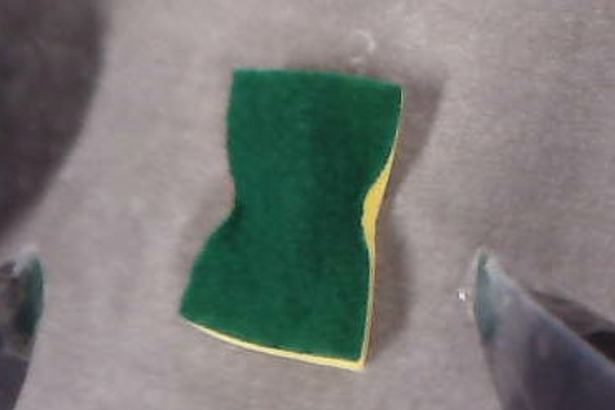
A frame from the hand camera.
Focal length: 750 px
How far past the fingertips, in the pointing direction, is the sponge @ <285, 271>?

~0.106 metres

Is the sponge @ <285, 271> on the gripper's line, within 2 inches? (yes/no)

no

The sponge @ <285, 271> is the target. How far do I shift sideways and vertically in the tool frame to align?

0.009 metres right; 0.067 metres down

